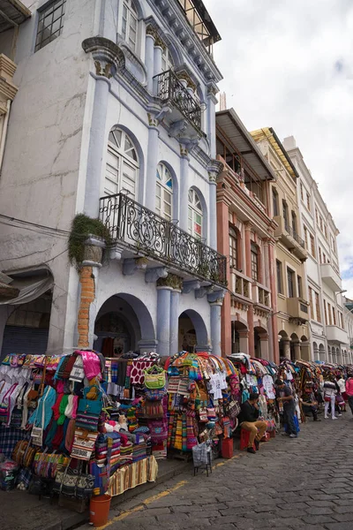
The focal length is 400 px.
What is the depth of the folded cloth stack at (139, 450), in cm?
625.4
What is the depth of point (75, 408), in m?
5.447
